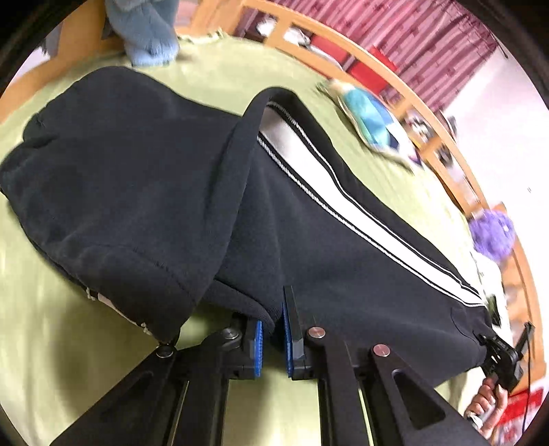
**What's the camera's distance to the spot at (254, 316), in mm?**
roughly 94 millimetres

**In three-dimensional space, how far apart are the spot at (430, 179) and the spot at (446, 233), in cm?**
roughly 39.4 centimetres

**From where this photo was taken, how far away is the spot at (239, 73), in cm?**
roughly 38.1 centimetres

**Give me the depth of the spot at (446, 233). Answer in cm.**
roughly 55.2 centimetres

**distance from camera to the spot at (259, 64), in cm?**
roughly 49.4 centimetres

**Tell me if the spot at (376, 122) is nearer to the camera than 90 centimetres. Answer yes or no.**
yes

